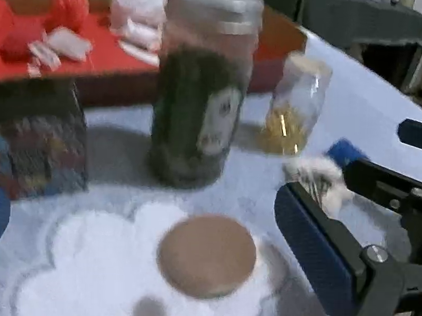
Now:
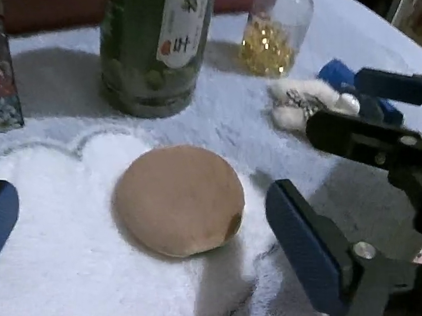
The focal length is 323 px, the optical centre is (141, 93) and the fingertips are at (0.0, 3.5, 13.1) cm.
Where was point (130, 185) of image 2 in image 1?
[170, 243]
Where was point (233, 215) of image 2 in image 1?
[247, 267]
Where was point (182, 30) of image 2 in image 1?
[218, 128]
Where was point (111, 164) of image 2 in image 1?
[156, 226]
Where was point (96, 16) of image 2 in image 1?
[142, 98]
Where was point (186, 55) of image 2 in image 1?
[219, 146]
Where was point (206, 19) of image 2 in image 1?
[236, 116]
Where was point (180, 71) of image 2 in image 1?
[214, 157]
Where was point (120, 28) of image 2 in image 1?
[169, 121]
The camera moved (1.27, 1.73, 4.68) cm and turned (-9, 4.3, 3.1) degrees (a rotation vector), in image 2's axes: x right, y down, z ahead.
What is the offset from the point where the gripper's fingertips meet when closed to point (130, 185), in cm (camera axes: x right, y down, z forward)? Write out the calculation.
In image 1: (170, 243)
Lens distortion: too large to triangulate
Estimated depth: about 13.2 cm
Right of the camera = (x - centre x) * depth / focal length = (130 - 141) * 13.2 / 323 = -0.4 cm
Down from the camera = (y - centre y) * depth / focal length = (185 - 93) * 13.2 / 323 = 3.8 cm
From the fingertips = (right, down, depth) - fingertips = (-0.4, 3.8, 13.2) - (0.0, 3.5, 13.1) = (-0.4, 0.3, 0.1) cm
Is that point where the fingertips would close? yes
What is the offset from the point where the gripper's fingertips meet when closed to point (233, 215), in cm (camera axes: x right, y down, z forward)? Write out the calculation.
In image 1: (247, 267)
Lens distortion: too large to triangulate
Estimated depth: about 12.3 cm
Right of the camera: about 3.8 cm
Down from the camera: about 5.1 cm
From the fingertips = (right, down, depth) - fingertips = (3.8, 5.1, 12.3) - (0.0, 3.5, 13.1) = (3.8, 1.6, -0.8) cm
Is that point where the fingertips would close? maybe
